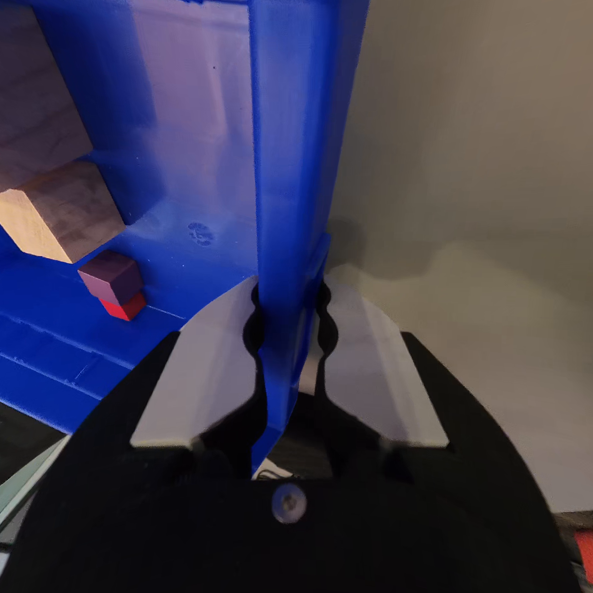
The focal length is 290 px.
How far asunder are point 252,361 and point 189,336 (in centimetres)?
2.4

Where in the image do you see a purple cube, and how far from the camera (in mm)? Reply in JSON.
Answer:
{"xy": [111, 275], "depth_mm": 181}

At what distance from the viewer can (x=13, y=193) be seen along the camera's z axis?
4.88 inches

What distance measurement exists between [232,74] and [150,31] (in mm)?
31

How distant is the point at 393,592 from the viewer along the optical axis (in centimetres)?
3.9

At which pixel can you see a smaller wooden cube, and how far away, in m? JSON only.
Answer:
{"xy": [67, 213], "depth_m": 0.140}

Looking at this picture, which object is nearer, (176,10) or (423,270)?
(176,10)

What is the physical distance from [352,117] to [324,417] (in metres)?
0.095

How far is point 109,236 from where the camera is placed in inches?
6.46

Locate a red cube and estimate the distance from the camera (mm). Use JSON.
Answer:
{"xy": [124, 307], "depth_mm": 205}

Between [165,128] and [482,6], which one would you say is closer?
[482,6]

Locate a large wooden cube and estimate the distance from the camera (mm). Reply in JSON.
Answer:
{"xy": [4, 109], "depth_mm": 106}

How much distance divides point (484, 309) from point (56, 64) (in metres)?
0.209

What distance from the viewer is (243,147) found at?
0.377ft

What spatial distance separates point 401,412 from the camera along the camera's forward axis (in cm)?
6.8

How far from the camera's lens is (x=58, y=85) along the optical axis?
11.9cm

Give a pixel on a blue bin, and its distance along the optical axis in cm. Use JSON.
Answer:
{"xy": [294, 146], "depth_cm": 6.4}

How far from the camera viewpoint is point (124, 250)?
18.9 cm

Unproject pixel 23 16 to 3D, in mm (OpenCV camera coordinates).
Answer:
(-97, -100, 103)

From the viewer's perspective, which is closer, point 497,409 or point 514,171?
point 514,171

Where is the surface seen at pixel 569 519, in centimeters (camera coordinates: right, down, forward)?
(161.6, 132.1, 169.8)

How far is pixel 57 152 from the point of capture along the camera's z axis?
126 mm
